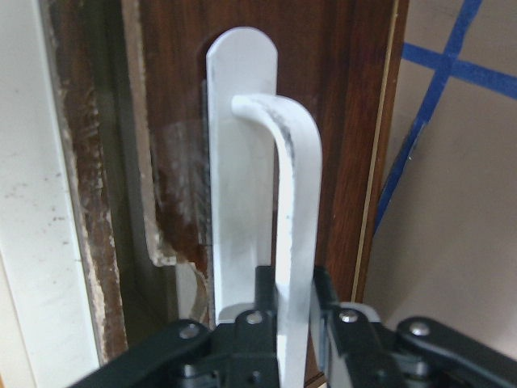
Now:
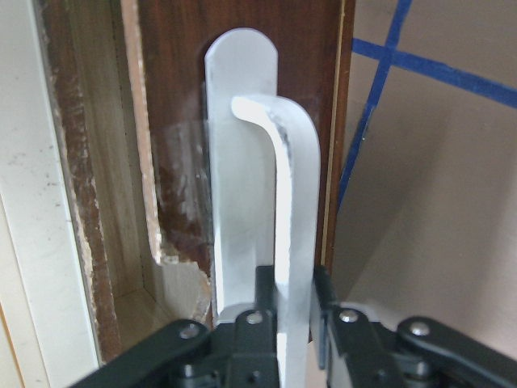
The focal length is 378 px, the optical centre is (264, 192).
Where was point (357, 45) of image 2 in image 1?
[408, 51]
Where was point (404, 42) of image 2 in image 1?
[468, 50]
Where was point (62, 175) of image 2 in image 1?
[71, 209]
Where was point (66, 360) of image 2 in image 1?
out of view
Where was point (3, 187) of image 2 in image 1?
out of view
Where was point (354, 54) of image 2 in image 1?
[403, 61]
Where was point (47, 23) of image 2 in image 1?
[56, 24]
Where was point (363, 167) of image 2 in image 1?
[408, 189]
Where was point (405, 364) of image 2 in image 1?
on the gripper
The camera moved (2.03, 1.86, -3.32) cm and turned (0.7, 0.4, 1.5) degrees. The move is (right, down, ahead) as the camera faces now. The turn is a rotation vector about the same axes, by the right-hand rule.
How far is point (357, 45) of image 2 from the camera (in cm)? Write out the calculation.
Match in image 1: (408, 51)
Lens distortion: small
Corrected for the turn = (408, 51) rotated by (-0.7, -0.4, -1.5) degrees = (401, 53)
Disparity in x = 401 - 357 = 44 px
Pixels from centre = 401 - 264 = 137 px
Depth = (focal length * move right - pixels from centre * move ahead) / disparity = (378 * 2.03 - 137 * (-3.32)) / 44 = (767.34 - (-454.84)) / 44 = 1222.18 / 44 = 27.8 cm
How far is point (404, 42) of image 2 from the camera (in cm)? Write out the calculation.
Match in image 1: (468, 50)
Lens distortion: small
Corrected for the turn = (468, 50) rotated by (-0.7, -0.4, -1.5) degrees = (460, 51)
Disparity in x = 460 - 404 = 56 px
Pixels from centre = 460 - 264 = 196 px
Depth = (focal length * move right - pixels from centre * move ahead) / disparity = (378 * 2.03 - 196 * (-3.32)) / 56 = (767.34 - (-650.72)) / 56 = 1418.06 / 56 = 25.3 cm
